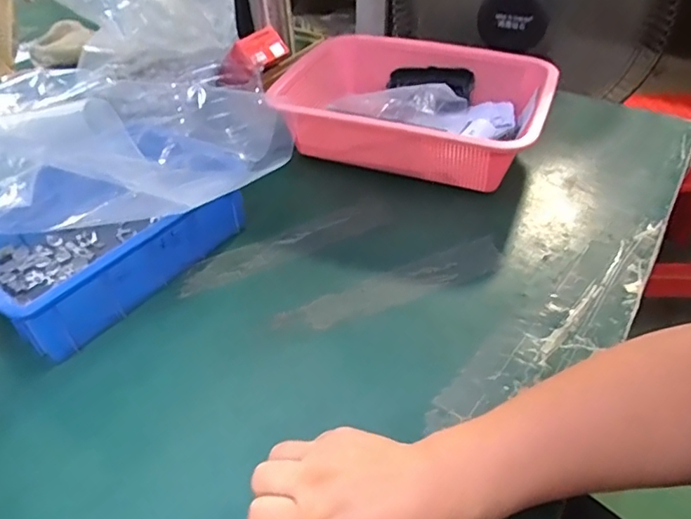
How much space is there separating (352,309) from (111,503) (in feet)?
0.757

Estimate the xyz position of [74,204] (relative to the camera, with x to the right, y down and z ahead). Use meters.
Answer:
(-0.253, -0.052, 0.514)

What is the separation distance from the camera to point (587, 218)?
574 mm

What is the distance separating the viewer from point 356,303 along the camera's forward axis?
0.485 metres

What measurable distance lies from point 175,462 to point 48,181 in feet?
0.929

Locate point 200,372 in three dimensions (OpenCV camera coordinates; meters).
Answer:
(-0.114, 0.089, 0.432)

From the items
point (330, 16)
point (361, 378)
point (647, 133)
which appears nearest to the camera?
point (361, 378)

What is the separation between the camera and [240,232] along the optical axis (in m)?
0.561

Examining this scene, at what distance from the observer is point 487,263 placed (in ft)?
1.716

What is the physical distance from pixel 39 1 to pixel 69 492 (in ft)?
6.997

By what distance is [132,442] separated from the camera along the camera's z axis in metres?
0.396

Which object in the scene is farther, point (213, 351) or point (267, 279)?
point (267, 279)

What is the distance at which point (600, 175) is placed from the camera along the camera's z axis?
0.646 m

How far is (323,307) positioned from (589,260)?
0.844 feet

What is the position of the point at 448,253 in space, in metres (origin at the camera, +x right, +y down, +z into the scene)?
(0.099, -0.005, 0.531)

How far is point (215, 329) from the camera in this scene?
46.5 cm

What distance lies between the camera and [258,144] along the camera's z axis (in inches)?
20.88

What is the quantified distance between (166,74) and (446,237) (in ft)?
1.276

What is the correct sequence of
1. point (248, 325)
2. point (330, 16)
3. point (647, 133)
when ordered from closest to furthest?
point (248, 325)
point (647, 133)
point (330, 16)

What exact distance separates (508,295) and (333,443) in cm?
23.5

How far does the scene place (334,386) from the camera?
0.420m

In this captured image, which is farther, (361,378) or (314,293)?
(314,293)

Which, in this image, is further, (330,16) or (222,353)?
(330,16)
